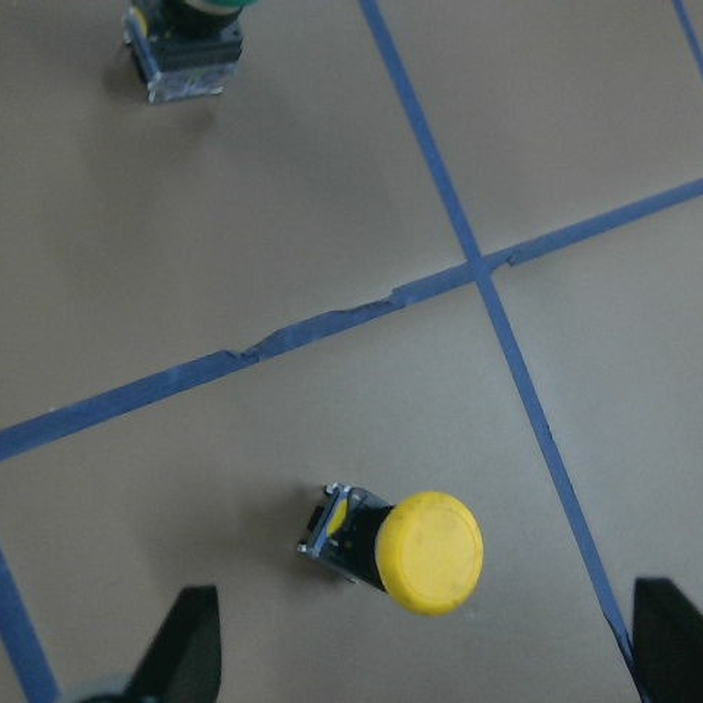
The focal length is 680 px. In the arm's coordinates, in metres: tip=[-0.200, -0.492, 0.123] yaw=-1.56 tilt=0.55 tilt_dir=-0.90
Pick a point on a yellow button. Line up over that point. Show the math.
Yellow button: pixel (431, 549)
Where the gripper would land: (268, 560)
Error right in the picture ~ 0.023 m
Error up in the picture ~ 0.008 m
Picture right, in the arm's axes = (cos(yaw), sin(yaw)) = (cos(-1.56), sin(-1.56)) = (0.011, -1.000)
Picture up, in the arm's axes = (-sin(yaw), cos(yaw)) = (1.000, 0.011)
Move = error right * picture right + error up * picture up = 0.023 * (0.011, -1.000) + 0.008 * (1.000, 0.011) = (0.008, -0.023) m
New position = tip + move = (-0.200, -0.492) + (0.008, -0.023) = (-0.192, -0.515) m
Distance to move = sqrt(0.008**2 + (-0.023)**2) = 0.024 m
Lined up already (within 0.02 m)? 0.024 >= 0.02, so no
